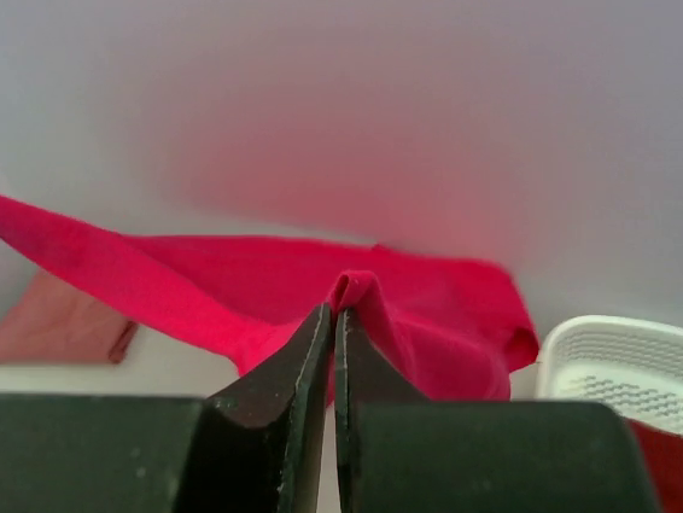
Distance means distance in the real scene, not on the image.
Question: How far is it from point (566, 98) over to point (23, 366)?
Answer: 0.914 m

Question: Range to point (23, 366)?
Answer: 0.819 m

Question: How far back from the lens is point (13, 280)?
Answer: 0.927 m

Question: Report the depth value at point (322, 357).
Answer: 0.099 m

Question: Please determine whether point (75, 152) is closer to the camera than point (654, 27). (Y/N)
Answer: N

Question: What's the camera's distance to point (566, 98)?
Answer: 0.430 m

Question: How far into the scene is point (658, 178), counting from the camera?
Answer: 0.452 m

